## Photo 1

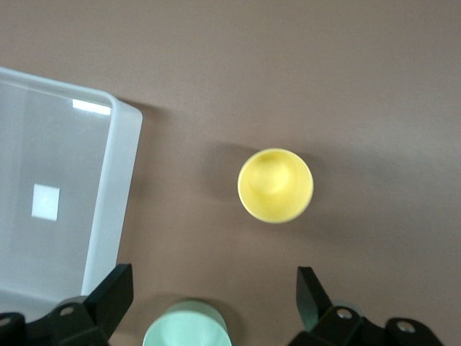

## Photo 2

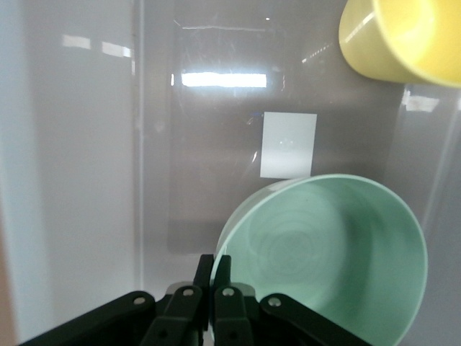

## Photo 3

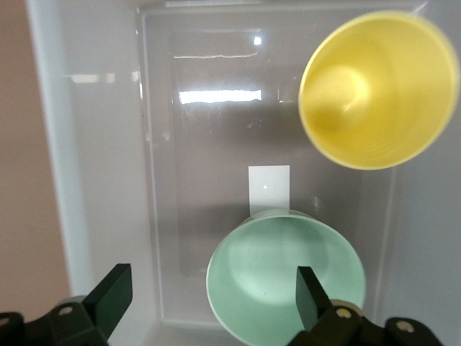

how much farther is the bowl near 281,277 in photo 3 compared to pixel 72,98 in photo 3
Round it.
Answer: 10 cm
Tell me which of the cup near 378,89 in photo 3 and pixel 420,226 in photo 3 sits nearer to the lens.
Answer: the cup near 378,89 in photo 3
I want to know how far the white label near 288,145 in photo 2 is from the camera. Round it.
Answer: 19 cm
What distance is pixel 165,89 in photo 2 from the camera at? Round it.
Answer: 19 cm
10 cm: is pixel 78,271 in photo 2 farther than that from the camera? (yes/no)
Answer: yes
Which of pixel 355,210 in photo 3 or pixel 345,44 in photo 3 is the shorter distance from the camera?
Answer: pixel 345,44 in photo 3
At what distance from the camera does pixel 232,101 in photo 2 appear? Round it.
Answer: 19 cm
